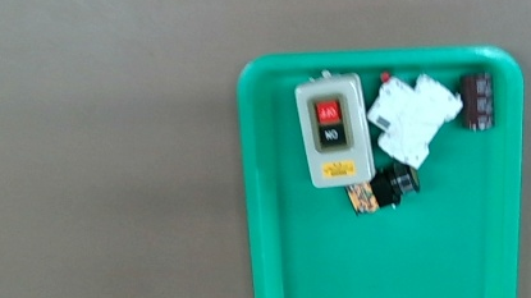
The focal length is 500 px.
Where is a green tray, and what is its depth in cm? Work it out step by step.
Location: (352, 288)
Opposite edges: (247, 209), (518, 209)
Apparent size = 518 − 247 = 271 px
Actual size ≈ 26.1 cm
Distance from the camera = focal length × actual size ÷ apparent size = 500 × 26.1 ÷ 271 = 48.2 cm
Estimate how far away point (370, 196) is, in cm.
47.7
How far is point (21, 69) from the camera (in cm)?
53.6
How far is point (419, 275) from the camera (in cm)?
51.8
